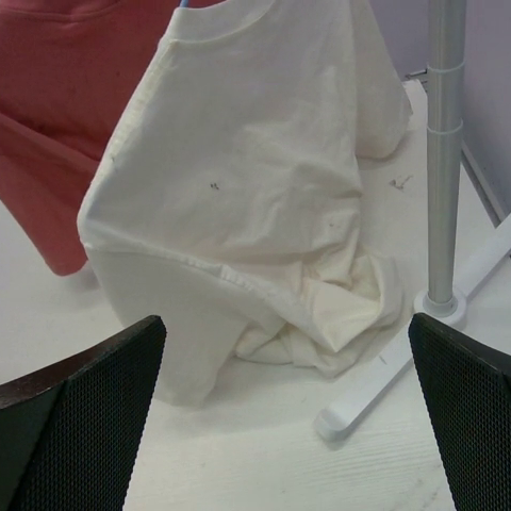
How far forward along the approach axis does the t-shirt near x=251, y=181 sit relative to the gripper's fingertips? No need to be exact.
229 mm.
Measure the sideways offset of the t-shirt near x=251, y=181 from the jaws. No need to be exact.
Left by 35 mm.
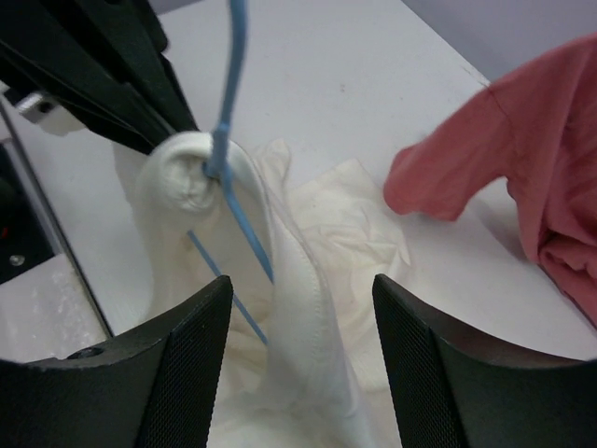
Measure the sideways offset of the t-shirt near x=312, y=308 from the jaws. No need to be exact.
Right by 4 mm.
